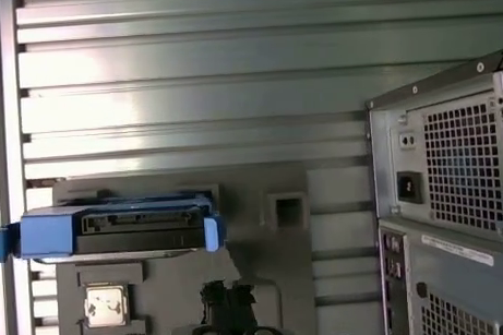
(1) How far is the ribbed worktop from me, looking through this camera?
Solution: 37.5 cm
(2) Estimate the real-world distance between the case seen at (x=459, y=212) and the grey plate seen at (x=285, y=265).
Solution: 14.3 cm
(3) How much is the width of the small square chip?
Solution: 3.5 cm
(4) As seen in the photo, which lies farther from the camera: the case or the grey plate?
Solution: the grey plate
